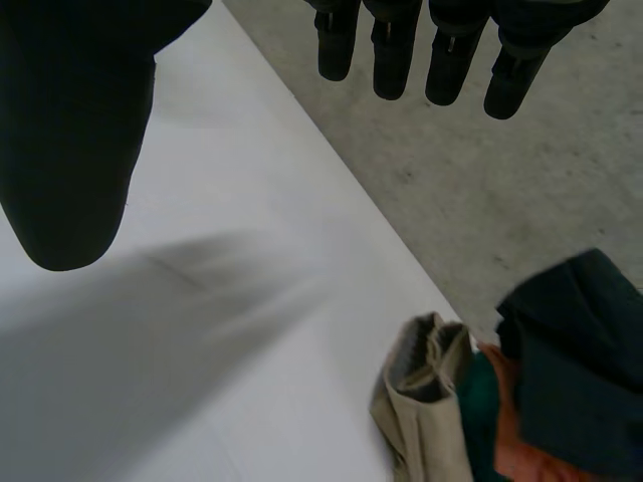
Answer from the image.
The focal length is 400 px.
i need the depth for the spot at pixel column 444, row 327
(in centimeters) 38.6 centimeters
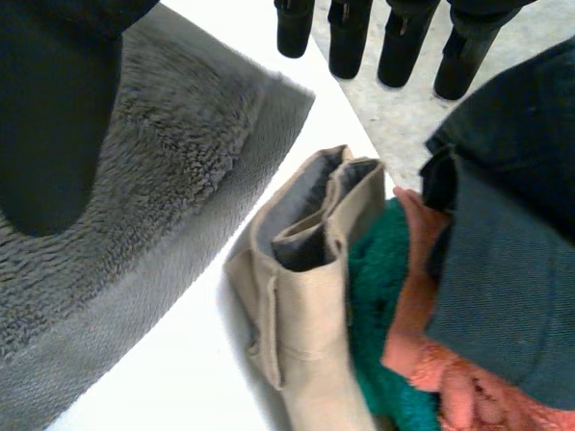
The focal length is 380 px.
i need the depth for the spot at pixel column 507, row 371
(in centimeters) 12.4 centimeters
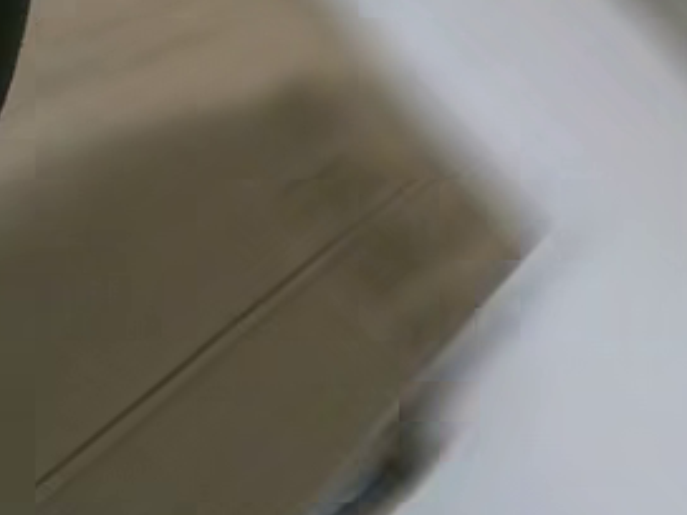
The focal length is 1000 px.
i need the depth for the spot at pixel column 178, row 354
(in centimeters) 25.9 centimeters
